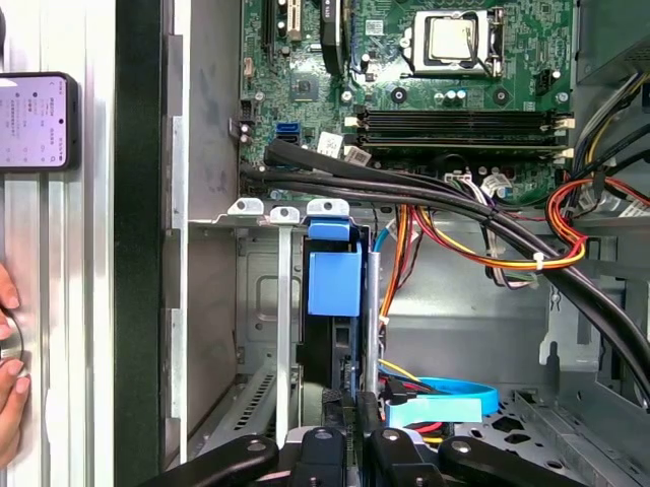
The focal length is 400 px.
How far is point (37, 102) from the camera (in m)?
0.321
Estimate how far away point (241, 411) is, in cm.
23.9
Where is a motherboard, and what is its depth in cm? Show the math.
Location: (439, 88)
Opposite edges: (241, 97), (570, 101)
Apparent span = √((570 − 241)² + (101 − 97)²) = 329 px
True span ≈ 24.3 cm
Distance = focal length × true span ÷ apparent span = 400 × 24.3 ÷ 329 = 29.5 cm
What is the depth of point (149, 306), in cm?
15.3
